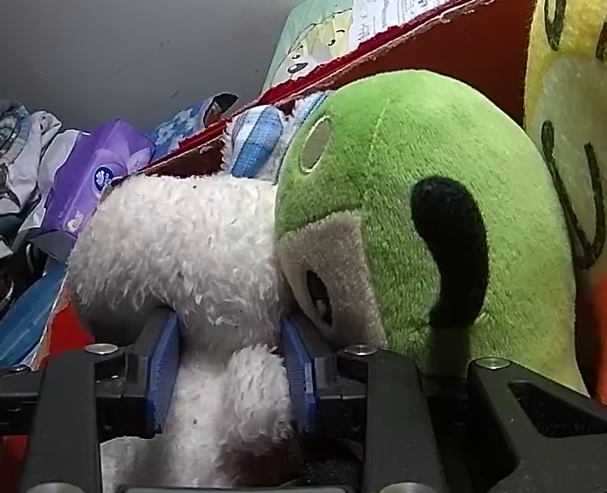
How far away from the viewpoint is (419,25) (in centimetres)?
19.9

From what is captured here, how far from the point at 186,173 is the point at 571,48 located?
0.606 ft

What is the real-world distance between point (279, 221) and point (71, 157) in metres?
0.554

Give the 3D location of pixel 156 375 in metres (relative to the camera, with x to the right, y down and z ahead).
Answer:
(-0.026, 0.023, 0.104)

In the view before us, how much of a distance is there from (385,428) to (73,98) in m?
0.819

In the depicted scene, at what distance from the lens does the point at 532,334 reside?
0.115 m

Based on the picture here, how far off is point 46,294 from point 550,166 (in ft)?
1.764

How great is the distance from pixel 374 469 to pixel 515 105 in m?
0.174

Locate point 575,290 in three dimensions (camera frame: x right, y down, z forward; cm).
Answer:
(6.2, 1.1, 12.9)

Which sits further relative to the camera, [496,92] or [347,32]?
[347,32]

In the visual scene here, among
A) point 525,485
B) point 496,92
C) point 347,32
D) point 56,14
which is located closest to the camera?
point 525,485

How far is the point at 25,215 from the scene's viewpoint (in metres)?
0.654

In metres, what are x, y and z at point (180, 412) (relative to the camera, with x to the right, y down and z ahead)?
(-0.027, 0.038, 0.130)

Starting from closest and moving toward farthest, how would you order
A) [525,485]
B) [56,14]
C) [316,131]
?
[525,485] < [316,131] < [56,14]

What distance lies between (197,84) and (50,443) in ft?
2.350

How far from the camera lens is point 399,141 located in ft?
0.390

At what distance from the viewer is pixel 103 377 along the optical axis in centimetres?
9.7

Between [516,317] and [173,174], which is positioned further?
[173,174]

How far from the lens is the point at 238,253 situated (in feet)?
0.432

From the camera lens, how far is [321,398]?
0.095 m

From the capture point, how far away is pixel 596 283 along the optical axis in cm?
12.7

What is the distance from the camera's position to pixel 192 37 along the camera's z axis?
26.82 inches

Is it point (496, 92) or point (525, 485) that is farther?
point (496, 92)
